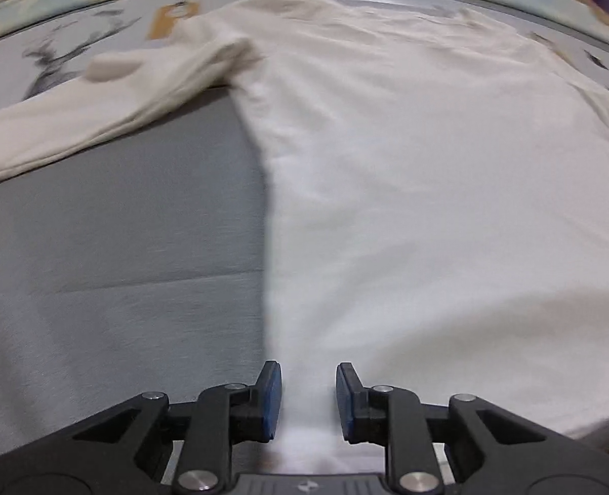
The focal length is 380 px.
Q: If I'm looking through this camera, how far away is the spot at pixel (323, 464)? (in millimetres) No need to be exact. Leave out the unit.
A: 166
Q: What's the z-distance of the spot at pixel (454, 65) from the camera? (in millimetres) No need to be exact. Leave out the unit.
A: 378
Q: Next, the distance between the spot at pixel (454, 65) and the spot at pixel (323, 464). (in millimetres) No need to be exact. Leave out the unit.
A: 419
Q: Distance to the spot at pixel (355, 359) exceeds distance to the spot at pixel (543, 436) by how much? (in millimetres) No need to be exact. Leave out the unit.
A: 135
